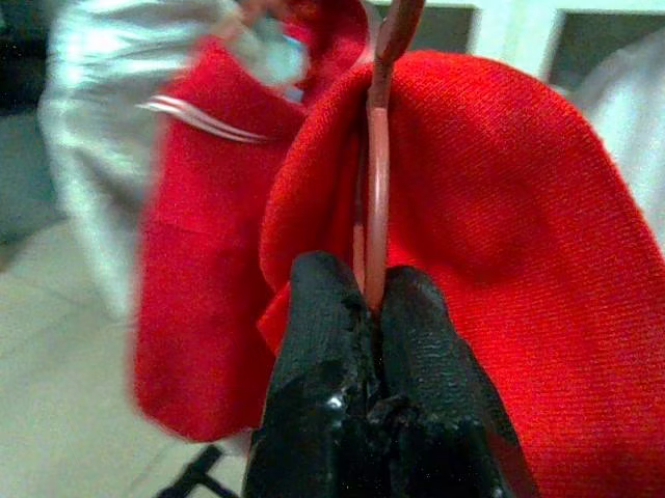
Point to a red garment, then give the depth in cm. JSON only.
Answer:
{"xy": [540, 250], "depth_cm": 9.9}

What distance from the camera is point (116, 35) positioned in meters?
0.328

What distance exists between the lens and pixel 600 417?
0.293ft

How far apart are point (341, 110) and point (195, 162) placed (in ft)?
0.591

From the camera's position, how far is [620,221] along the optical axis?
0.288 ft

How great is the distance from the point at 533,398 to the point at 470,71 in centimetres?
7.8

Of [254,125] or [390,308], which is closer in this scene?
[390,308]

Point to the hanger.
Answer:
[374, 177]

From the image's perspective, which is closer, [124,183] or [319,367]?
[319,367]

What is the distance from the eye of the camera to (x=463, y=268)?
112mm

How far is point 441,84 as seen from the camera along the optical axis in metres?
0.097

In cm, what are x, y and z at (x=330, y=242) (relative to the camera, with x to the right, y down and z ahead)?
(-0.1, -0.1, 12.8)

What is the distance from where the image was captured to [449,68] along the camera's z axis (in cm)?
9.7

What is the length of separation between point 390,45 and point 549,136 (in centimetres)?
3.9

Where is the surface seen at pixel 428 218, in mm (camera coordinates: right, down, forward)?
(26, -7, 115)

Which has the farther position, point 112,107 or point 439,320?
point 112,107

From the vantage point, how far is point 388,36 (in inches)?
3.40

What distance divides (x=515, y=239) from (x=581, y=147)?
2.5 centimetres

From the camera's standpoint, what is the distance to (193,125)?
9.99 inches
